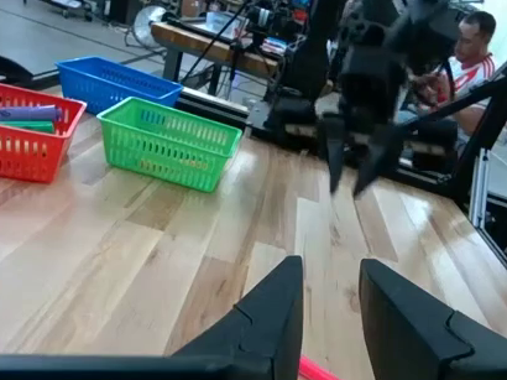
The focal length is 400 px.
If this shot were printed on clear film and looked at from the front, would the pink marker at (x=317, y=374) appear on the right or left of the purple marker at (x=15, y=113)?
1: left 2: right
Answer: 2: right
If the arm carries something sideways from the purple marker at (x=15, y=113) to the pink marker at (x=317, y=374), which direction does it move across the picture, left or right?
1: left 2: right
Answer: 2: right
